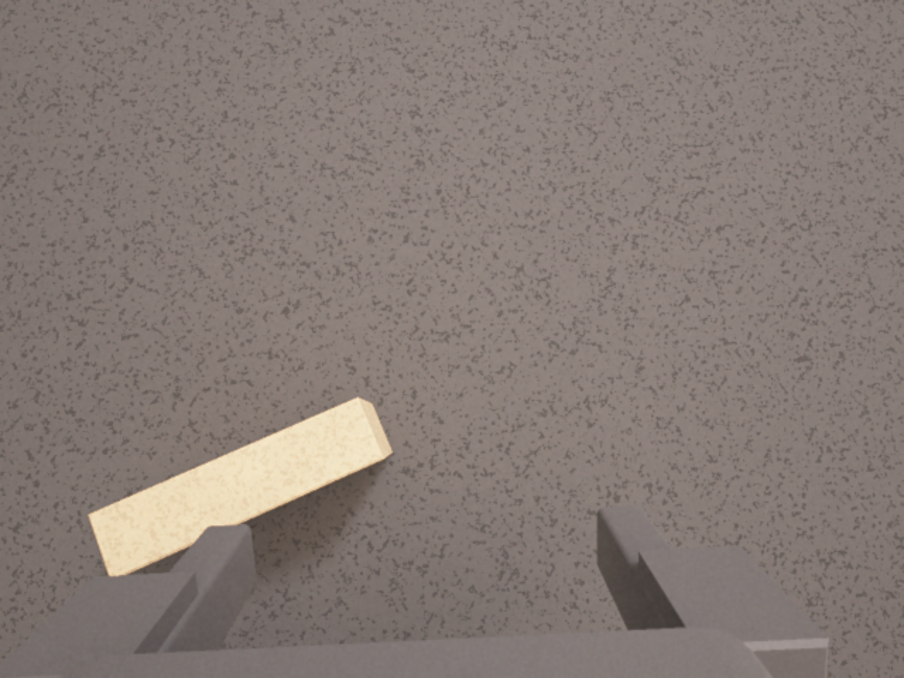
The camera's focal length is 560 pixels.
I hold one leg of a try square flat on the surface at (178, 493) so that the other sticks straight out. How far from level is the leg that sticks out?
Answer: 90°
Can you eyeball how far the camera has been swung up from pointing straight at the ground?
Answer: 9°
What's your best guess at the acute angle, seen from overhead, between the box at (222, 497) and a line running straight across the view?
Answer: 24°
